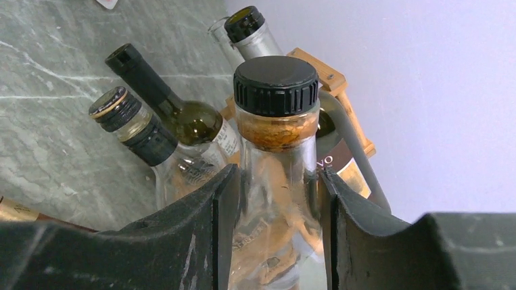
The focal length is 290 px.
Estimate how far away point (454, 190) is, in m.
0.49
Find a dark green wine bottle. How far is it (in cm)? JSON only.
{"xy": [192, 119], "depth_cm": 31.2}
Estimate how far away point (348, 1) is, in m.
0.45
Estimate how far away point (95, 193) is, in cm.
31.2
